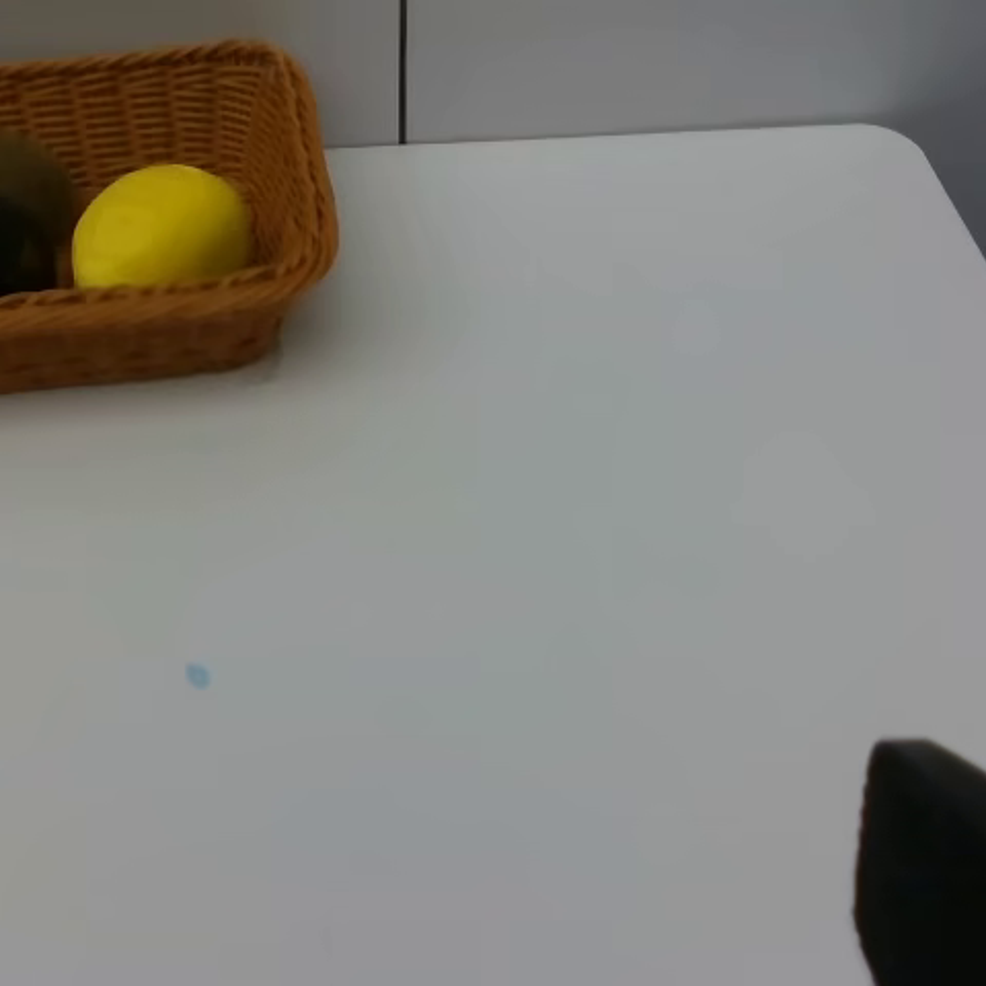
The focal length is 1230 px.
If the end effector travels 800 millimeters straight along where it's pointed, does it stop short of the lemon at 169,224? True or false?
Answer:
False.
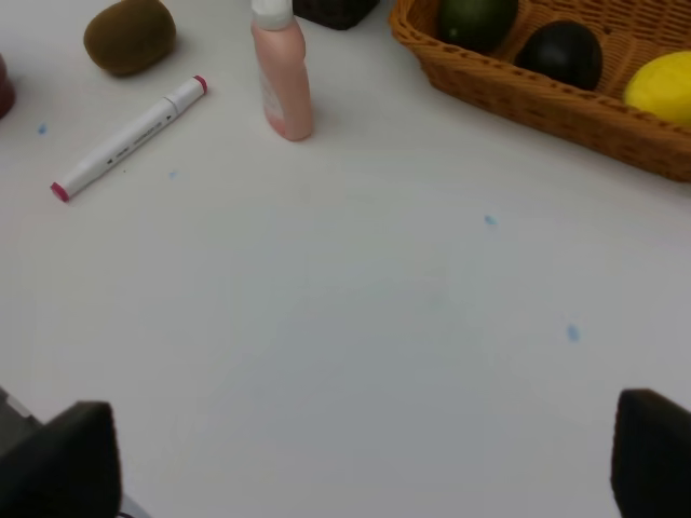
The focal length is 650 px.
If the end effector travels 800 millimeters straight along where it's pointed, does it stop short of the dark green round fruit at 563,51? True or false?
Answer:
False.
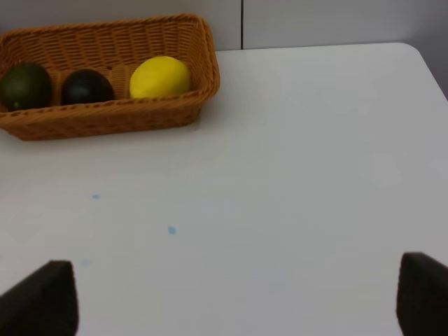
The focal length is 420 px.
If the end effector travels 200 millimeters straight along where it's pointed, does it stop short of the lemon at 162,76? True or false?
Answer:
True.
